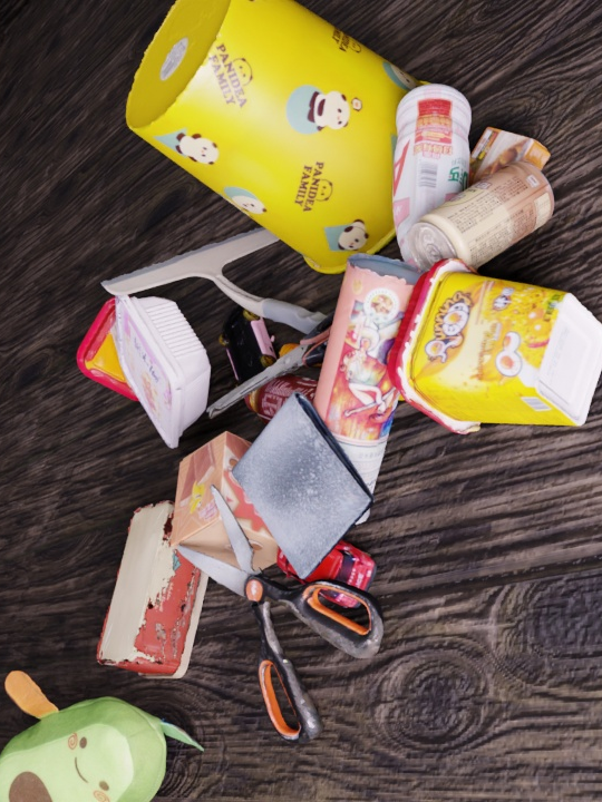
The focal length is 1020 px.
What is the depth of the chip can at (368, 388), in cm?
83.5
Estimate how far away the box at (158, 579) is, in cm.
104.3
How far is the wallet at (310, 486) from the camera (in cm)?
81.5
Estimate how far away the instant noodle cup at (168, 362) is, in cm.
115.1
